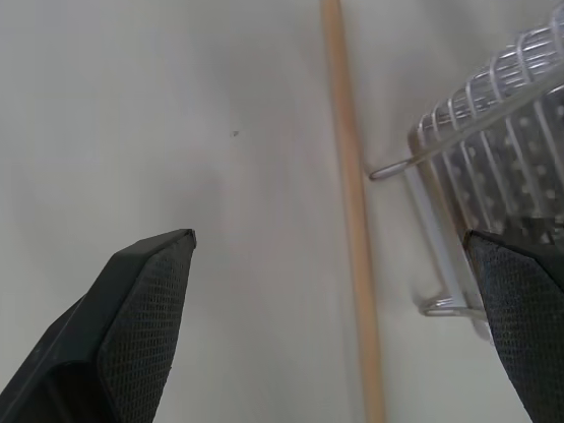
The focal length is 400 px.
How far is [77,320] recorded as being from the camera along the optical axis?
2.43 inches

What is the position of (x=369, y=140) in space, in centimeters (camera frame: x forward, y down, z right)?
(15.8, -2.8, 3.5)

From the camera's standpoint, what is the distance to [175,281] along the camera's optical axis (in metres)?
0.089

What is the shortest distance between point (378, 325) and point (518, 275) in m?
0.079

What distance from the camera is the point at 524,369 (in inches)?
2.94

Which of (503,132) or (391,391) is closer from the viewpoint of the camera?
(503,132)

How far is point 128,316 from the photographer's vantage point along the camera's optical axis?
6.6 cm

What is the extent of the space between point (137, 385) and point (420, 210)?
120 mm

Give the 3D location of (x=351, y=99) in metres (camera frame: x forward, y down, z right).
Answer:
(0.159, -0.045, 0.028)

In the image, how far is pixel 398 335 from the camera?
149 mm

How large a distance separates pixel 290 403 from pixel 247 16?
147 mm

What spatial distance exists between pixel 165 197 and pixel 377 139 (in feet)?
0.275

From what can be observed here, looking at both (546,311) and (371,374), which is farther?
(371,374)

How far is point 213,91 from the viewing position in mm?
152

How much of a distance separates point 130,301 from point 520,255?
7.2 cm

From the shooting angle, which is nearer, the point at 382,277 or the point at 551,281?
the point at 551,281

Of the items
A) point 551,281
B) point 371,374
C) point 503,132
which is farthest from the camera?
point 371,374

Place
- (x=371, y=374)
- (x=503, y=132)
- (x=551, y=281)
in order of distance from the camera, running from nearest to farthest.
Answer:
(x=551, y=281)
(x=503, y=132)
(x=371, y=374)

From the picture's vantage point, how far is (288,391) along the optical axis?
5.53 inches

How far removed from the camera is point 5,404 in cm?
5.4

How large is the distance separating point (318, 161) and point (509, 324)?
91 millimetres

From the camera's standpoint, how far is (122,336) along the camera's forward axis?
64 millimetres

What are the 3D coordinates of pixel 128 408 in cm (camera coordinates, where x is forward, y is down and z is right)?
(6.4, 3.2, -2.5)
